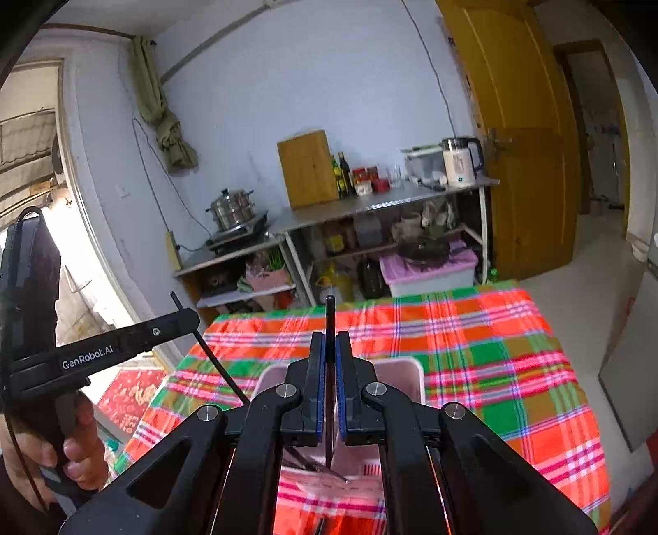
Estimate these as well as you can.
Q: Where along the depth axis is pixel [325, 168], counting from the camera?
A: 1413 millimeters.
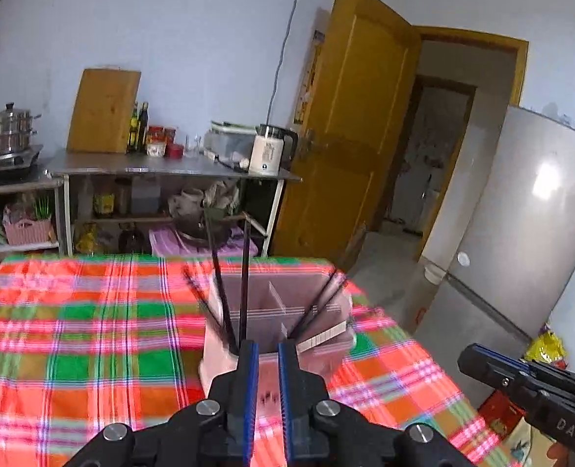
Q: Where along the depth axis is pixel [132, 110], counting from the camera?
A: 1287 millimeters.
